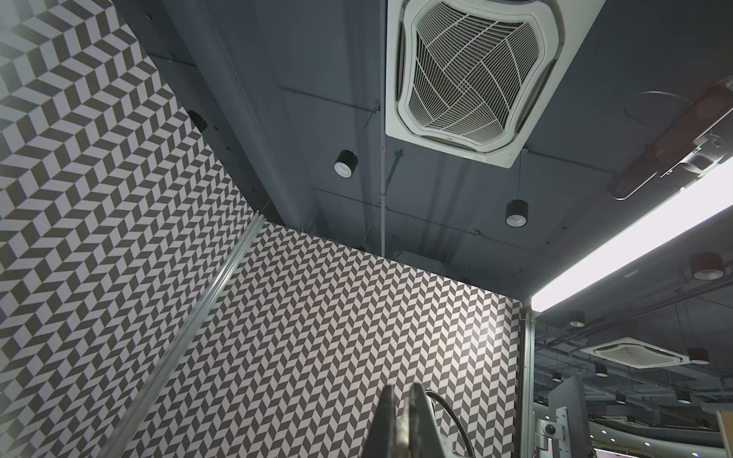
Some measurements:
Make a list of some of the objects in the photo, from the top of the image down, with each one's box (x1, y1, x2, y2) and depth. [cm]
white ceiling air conditioner: [385, 0, 605, 168]; 113.2 cm
black cylindrical ceiling light: [334, 150, 358, 178]; 185.4 cm
white linear ceiling light: [531, 160, 733, 312]; 48.7 cm
black monitor: [548, 374, 594, 458]; 63.3 cm

